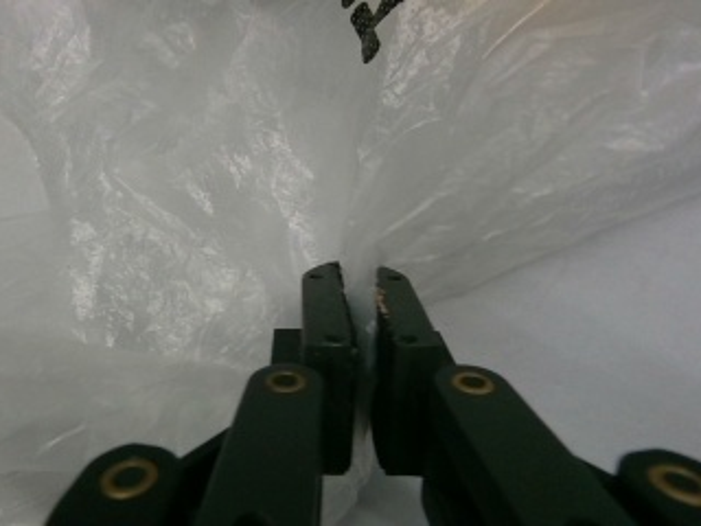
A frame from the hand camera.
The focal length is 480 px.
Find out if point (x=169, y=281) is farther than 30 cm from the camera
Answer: Nope.
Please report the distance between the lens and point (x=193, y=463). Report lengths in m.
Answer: 0.059
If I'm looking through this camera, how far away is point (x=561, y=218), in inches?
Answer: 5.5
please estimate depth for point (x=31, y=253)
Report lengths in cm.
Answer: 11.2
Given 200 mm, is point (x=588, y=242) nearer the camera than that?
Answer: Yep.
